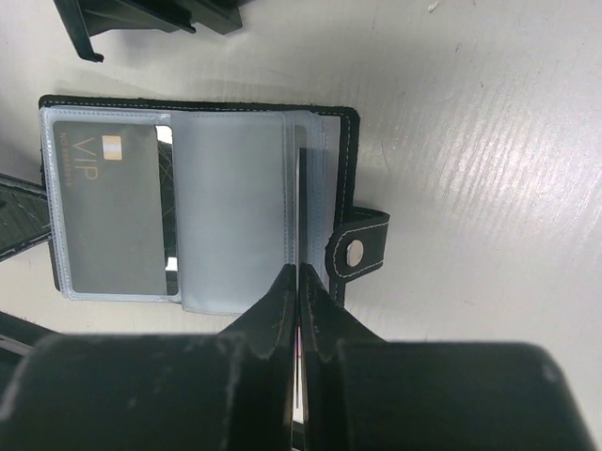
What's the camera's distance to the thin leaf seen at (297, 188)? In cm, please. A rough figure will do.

approx. 15 cm

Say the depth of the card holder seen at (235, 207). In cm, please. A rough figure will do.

approx. 16 cm

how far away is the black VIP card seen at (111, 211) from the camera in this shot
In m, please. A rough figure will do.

approx. 0.18 m

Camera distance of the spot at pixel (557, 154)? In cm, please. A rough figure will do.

approx. 14 cm

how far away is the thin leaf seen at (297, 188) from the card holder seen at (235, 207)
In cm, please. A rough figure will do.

approx. 3 cm

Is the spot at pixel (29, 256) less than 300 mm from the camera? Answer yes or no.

yes

